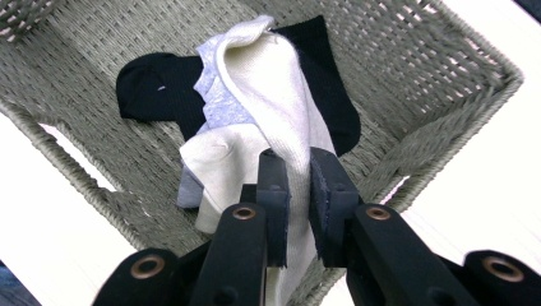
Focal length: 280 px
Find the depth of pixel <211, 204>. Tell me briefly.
Roughly 25.6cm.
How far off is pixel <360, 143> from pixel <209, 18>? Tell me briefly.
Close to 21.8cm.
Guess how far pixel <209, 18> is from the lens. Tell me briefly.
Looks like 31.2cm.
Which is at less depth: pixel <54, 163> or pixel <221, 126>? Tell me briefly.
Looks like pixel <54, 163>.
